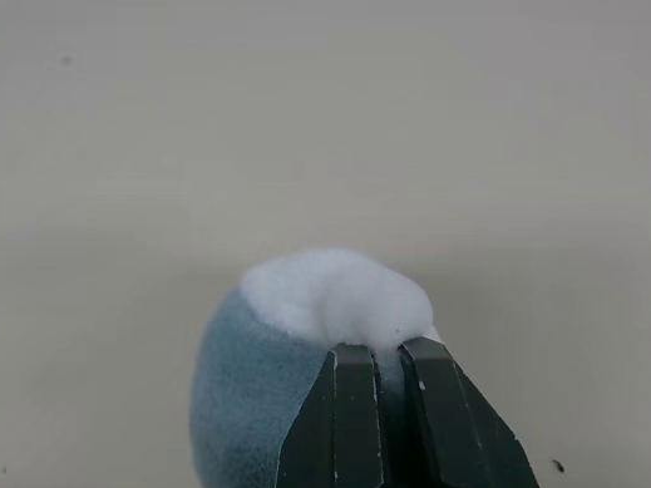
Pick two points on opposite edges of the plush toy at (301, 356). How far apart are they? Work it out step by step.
Physical size ≈ 5.9 cm
Endpoints: (201, 481), (377, 263)
Apparent size = √((377 − 201)² + (481 − 263)²) = 280 px
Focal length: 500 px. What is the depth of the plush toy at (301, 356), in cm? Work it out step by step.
Distance = focal length × physical size ÷ apparent size = 500 × 5.9 ÷ 280 = 10.5 cm
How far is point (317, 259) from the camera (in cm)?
10.7
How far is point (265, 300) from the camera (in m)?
0.106
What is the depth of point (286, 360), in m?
0.098
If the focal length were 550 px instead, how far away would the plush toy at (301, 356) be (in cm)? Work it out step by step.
Distance = focal length × physical size ÷ apparent size = 550 × 5.9 ÷ 280 = 11.6 cm
